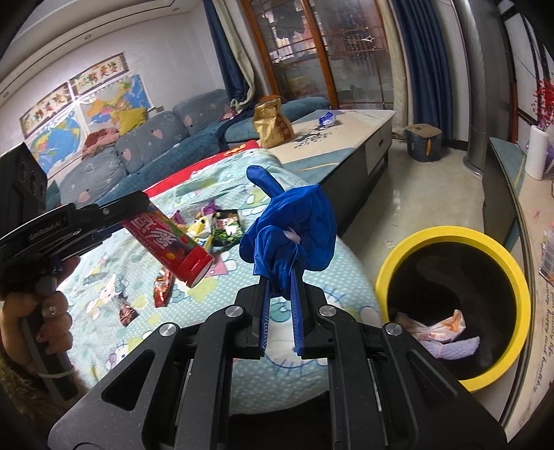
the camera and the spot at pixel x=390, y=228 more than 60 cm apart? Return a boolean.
True
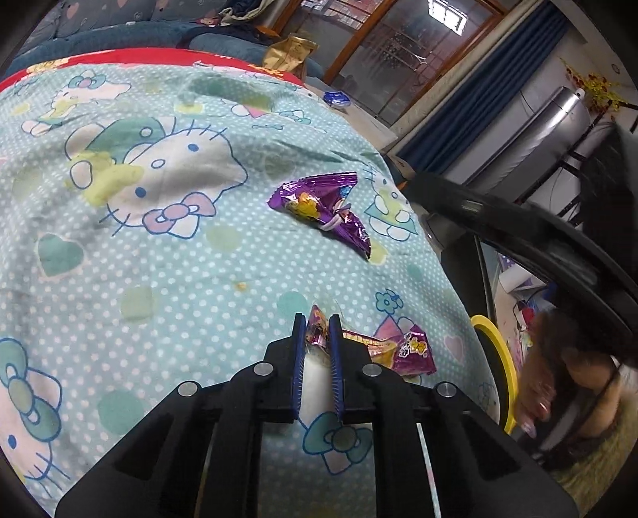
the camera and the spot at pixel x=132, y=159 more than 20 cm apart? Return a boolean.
False
